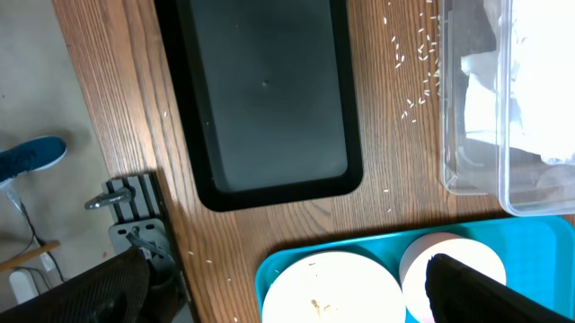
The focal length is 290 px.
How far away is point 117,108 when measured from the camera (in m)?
0.345

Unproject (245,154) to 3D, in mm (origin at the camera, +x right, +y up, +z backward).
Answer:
(-53, 9, -357)

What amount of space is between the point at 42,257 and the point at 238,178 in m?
1.424

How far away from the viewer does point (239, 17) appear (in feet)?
1.059

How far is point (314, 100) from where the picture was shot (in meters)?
0.344

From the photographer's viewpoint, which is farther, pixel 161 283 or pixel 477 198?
pixel 477 198

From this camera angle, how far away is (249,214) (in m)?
0.375

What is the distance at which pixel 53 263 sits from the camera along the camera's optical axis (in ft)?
4.205

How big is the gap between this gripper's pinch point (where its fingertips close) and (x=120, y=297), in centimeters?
4.8

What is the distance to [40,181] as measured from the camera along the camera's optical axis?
3.977 ft

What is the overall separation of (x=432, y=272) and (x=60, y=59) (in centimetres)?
144.2

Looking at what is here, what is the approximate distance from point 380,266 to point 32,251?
1486 millimetres

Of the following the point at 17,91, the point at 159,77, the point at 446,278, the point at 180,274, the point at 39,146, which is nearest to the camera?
the point at 446,278

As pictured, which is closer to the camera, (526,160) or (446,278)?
(446,278)

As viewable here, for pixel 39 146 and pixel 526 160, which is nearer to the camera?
pixel 526 160

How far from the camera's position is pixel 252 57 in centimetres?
33.3

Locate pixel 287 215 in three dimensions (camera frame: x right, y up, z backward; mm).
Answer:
(-2, -69, -376)

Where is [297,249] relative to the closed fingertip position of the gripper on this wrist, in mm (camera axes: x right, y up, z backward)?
(12, -81, -285)

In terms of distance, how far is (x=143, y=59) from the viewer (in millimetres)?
333

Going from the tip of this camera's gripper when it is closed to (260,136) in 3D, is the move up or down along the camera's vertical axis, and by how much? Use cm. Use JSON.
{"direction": "up", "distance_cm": 6.4}

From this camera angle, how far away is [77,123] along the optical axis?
3.811 ft

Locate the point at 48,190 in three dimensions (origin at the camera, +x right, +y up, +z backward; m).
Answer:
(-1.020, -0.120, -1.220)

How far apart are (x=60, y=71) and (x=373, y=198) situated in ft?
4.290

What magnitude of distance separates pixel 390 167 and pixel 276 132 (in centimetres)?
14.8

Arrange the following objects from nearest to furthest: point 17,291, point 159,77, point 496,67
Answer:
point 496,67
point 159,77
point 17,291

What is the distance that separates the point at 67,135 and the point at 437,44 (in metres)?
1.361

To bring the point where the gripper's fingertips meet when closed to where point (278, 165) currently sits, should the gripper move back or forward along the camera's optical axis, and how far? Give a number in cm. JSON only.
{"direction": "forward", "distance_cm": 26.5}
